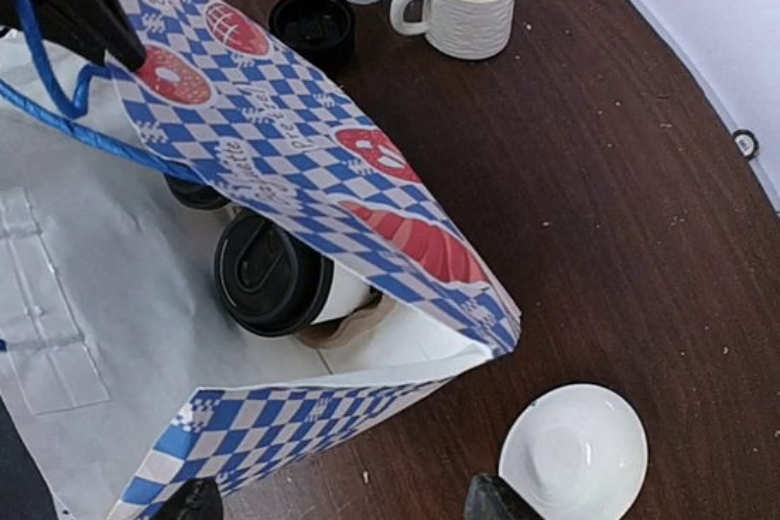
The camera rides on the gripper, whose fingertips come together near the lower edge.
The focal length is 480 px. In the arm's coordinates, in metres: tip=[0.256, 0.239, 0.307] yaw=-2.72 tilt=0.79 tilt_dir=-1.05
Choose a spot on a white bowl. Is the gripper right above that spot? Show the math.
White bowl: at (574, 457)
Going straight down, the gripper lands at: (380, 446)
Gap right in the image ≈ 0.159 m
Gap up in the image ≈ -0.023 m
Image right, in the arm's axes = (cos(yaw), sin(yaw)) = (cos(-2.72), sin(-2.72)) = (-0.912, -0.409)
Image up, in the arm's axes = (-sin(yaw), cos(yaw)) = (0.409, -0.912)
Move = gap right × image right + gap up × image up = 0.159 × (-0.912, -0.409) + (-0.023) × (0.409, -0.912) = (-0.154, -0.044) m
Target = tip + move = (0.256, 0.239) + (-0.154, -0.044) = (0.102, 0.195) m
Length of the move = √((-0.154)² + (-0.044)²) = 0.160 m
Lined up (within 0.02 m)? 0.160 ≥ 0.02, so no
